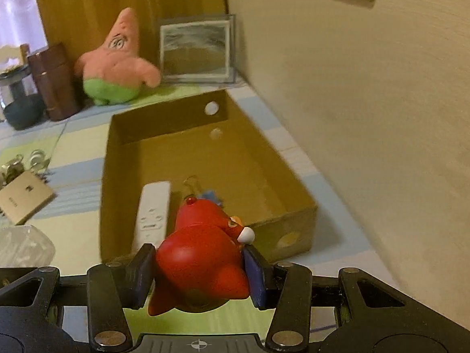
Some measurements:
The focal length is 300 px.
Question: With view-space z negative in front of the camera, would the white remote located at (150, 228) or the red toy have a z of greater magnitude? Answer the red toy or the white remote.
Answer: The white remote

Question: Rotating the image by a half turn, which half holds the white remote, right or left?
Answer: Right

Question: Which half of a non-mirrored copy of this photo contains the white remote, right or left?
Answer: Left

